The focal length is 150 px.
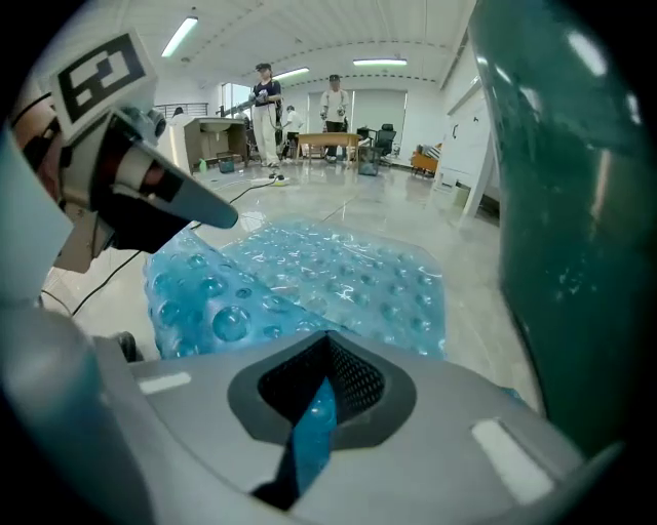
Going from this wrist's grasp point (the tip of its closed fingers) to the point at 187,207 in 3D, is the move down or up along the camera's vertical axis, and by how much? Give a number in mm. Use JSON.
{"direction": "up", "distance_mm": 87}

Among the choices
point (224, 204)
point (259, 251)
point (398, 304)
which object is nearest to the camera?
point (224, 204)

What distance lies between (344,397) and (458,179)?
1.272 m

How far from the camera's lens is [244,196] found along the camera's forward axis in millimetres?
616

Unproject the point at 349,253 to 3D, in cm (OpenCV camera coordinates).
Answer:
(3.9, -0.4, 29.0)

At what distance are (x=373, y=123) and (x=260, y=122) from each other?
3.599 m

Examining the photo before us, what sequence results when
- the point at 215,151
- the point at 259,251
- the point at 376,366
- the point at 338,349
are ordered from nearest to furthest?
the point at 376,366, the point at 338,349, the point at 259,251, the point at 215,151

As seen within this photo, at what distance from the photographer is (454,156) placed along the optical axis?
0.884 m

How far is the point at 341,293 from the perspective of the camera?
0.695ft

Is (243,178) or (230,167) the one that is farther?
(230,167)

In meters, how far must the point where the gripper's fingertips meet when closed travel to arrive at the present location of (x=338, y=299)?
0.099

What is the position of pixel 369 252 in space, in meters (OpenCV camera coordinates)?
(0.078, -0.006, 0.295)

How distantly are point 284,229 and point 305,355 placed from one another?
1.057 ft

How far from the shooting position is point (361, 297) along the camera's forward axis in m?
0.206

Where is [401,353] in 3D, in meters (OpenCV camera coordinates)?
(0.042, 0.056, 0.076)

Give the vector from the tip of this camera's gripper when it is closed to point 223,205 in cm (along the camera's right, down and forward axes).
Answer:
(-7.9, -9.4, 0.3)

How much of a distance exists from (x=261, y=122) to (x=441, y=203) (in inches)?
95.33

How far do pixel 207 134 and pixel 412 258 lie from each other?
260.9cm

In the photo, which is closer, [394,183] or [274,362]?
[274,362]

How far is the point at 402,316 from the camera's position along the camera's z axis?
18.3 centimetres

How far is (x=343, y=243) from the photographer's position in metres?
0.318

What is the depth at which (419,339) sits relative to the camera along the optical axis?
156 millimetres

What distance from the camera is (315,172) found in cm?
127.7

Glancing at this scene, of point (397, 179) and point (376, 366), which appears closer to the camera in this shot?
point (376, 366)

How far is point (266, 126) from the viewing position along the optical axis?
172.4cm

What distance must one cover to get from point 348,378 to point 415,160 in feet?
10.824

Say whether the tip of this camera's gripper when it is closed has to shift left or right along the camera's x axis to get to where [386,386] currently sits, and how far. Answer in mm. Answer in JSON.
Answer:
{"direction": "right", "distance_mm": 31}
